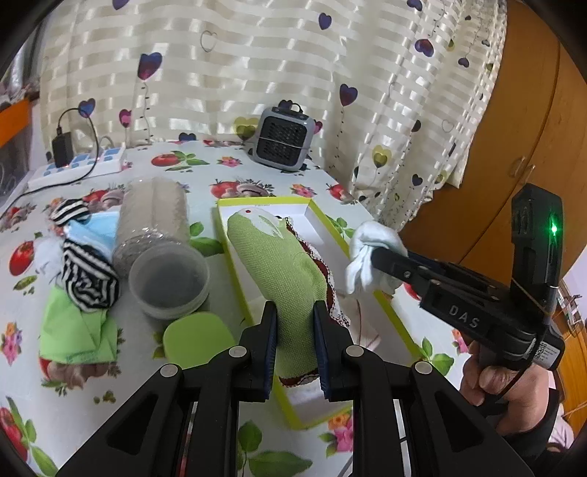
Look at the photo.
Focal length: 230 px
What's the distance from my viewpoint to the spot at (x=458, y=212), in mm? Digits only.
766
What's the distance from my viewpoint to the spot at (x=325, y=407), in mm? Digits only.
170
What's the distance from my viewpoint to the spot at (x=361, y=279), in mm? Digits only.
197
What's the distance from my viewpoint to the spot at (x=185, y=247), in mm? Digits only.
183
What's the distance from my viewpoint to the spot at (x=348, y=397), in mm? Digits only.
66
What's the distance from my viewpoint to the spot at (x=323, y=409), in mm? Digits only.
168
